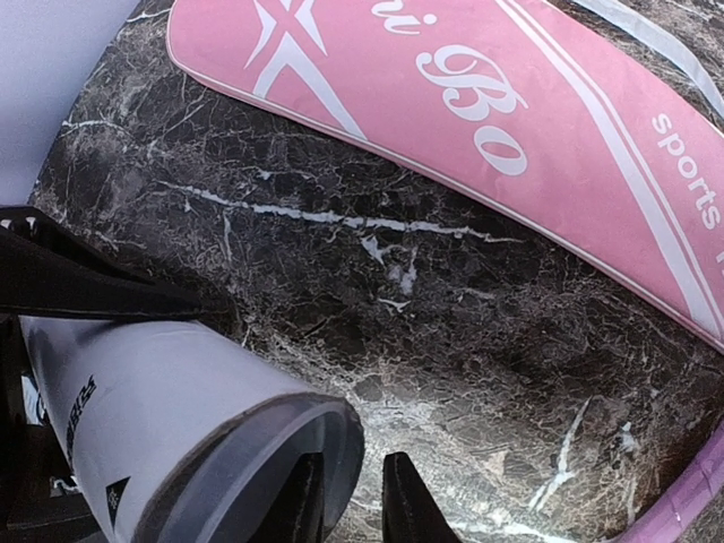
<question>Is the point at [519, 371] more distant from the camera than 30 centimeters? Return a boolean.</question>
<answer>False</answer>
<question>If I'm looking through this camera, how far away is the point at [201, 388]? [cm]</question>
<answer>~8.5 centimeters</answer>
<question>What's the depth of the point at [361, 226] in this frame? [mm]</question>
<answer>~234 millimeters</answer>
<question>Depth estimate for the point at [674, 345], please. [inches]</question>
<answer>~6.5 inches</answer>
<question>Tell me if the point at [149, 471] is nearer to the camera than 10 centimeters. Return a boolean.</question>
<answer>True</answer>
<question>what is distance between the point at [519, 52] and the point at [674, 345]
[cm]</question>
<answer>~20.3 centimeters</answer>
